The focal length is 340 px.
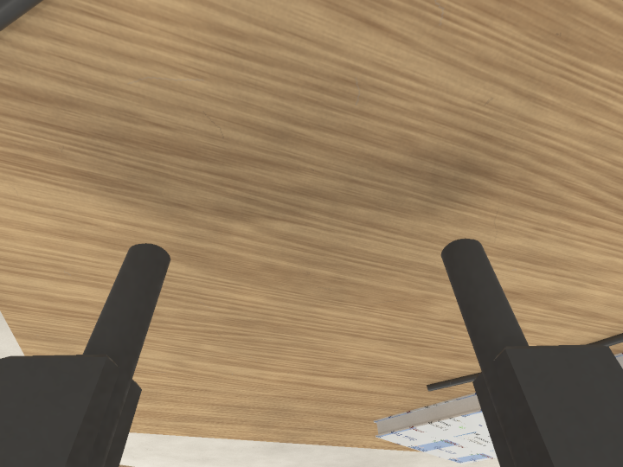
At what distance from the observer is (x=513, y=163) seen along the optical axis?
0.098 m

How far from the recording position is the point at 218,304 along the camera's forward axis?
0.147m

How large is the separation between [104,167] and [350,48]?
73 mm

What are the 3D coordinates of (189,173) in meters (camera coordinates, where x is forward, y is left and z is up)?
(0.098, 0.035, 0.017)

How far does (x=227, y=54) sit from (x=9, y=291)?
13.4cm

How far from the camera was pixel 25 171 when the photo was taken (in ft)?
0.317

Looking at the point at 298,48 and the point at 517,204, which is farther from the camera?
the point at 517,204

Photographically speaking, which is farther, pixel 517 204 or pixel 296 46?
pixel 517 204

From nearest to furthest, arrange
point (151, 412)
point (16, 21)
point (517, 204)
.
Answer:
point (16, 21) < point (517, 204) < point (151, 412)

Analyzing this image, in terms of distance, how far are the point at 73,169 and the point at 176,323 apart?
0.279 ft

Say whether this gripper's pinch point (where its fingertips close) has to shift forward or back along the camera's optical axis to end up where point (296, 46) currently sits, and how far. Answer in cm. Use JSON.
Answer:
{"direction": "back", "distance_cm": 2.5}

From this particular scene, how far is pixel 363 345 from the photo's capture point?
177 millimetres

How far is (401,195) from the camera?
4.16 inches

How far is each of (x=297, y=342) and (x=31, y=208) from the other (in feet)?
0.397

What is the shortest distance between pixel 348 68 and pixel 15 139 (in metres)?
0.087

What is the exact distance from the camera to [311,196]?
0.346 ft

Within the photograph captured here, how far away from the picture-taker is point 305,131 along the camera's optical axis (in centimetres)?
9.0

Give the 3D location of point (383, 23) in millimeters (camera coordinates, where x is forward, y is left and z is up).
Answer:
(72, -15, 44)

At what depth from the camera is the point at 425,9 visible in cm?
7.0

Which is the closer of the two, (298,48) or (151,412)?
(298,48)

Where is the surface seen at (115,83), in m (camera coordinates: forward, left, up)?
(0.080, 0.045, 0.035)

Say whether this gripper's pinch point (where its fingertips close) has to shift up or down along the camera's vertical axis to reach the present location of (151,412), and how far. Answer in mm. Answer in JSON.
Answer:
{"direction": "down", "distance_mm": 122}

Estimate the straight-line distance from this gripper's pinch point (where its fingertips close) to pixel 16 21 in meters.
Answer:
0.082

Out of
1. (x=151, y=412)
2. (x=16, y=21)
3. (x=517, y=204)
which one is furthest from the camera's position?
(x=151, y=412)

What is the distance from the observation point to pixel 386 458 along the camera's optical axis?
372 millimetres

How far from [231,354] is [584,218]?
0.164 meters

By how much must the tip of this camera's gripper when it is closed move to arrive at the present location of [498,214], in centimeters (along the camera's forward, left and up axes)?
(1.2, -6.3, 1.1)
